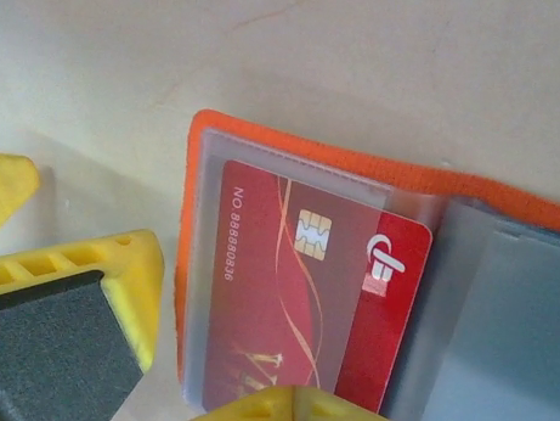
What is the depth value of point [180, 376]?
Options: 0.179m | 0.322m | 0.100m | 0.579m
0.179m
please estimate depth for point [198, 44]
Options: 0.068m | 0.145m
0.145m
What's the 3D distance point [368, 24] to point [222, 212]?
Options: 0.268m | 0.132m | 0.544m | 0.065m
0.065m
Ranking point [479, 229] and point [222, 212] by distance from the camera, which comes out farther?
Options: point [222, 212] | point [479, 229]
point [222, 212]
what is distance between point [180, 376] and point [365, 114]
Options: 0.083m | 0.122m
0.122m
